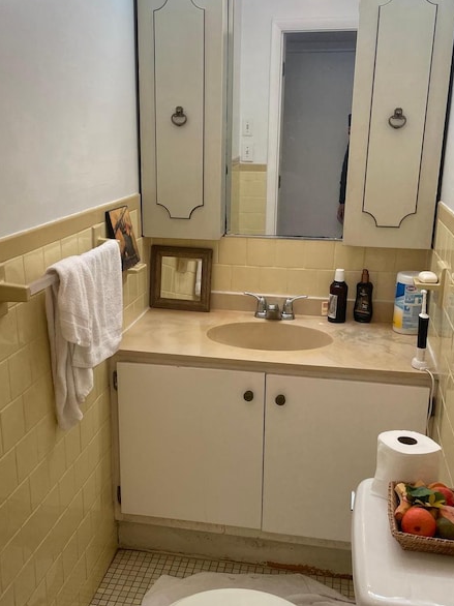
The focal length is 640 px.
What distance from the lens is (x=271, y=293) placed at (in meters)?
2.47

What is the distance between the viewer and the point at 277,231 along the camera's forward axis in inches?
95.3

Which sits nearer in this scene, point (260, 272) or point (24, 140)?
point (24, 140)

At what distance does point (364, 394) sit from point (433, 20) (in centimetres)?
120

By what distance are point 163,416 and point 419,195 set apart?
113 centimetres

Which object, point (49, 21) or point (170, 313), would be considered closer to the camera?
point (49, 21)

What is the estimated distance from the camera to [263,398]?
203 cm

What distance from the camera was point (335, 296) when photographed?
2366 mm

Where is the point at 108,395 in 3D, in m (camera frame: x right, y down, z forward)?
(-0.39, 0.31, 2.11)

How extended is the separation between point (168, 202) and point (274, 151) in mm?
429

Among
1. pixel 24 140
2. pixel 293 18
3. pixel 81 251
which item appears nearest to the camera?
pixel 24 140

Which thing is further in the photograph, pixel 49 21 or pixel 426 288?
pixel 426 288

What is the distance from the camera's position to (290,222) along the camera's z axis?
7.90ft

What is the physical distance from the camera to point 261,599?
1445mm

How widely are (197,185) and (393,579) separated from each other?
60.3 inches

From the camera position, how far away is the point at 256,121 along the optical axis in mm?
2348

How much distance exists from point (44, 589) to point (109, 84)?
147cm

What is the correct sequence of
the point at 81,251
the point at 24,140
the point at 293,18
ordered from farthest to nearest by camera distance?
the point at 293,18 > the point at 81,251 > the point at 24,140

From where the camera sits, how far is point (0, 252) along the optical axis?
1.35 meters

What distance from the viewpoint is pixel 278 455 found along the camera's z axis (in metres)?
2.06

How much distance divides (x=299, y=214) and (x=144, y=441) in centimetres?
99

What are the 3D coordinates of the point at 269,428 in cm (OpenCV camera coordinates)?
(13, 40, 205)

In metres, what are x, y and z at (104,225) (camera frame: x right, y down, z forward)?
(-0.38, -0.24, 1.98)
